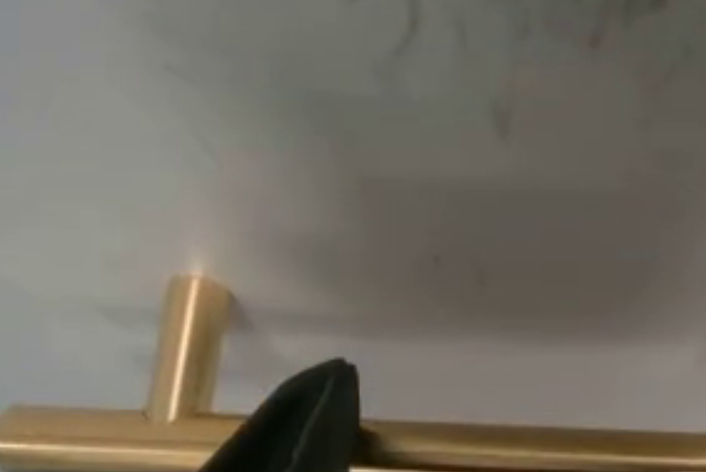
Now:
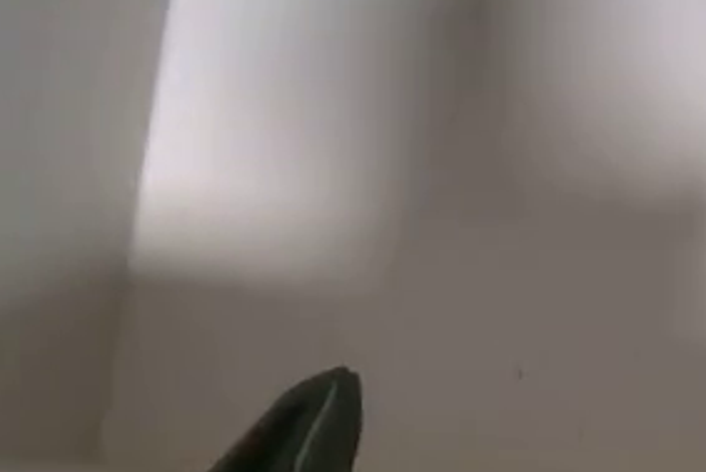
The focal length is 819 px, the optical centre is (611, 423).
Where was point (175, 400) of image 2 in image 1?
out of view
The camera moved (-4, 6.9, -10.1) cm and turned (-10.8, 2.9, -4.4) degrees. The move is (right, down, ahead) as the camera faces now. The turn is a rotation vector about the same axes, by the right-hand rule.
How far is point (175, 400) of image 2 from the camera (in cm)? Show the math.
In image 1: out of view, so can't triangulate
Depth ≈ 26.9 cm
